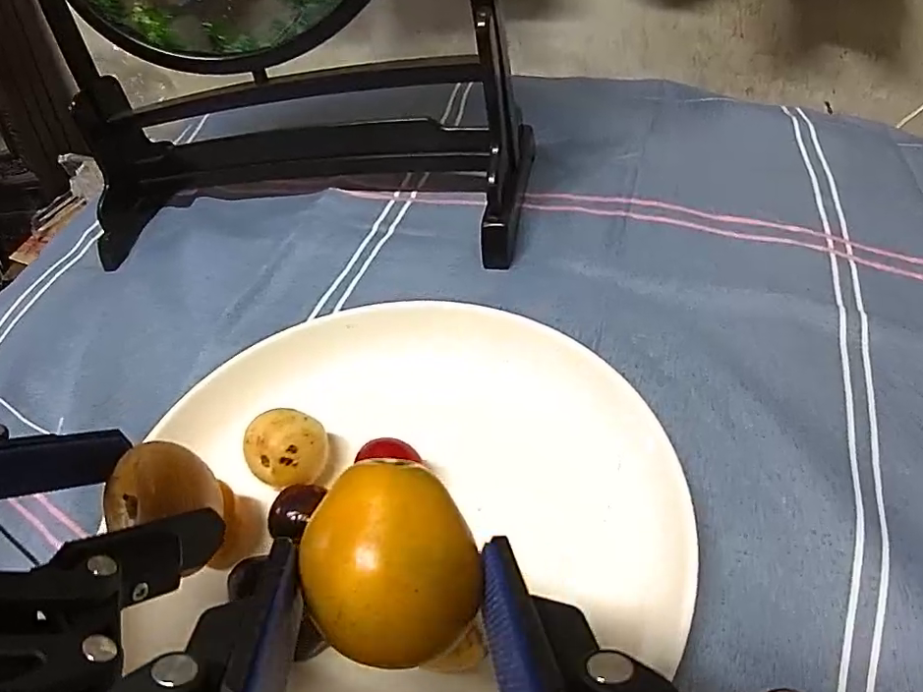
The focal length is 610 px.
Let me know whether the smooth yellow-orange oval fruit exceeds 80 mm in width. No
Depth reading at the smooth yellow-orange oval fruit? 102 mm
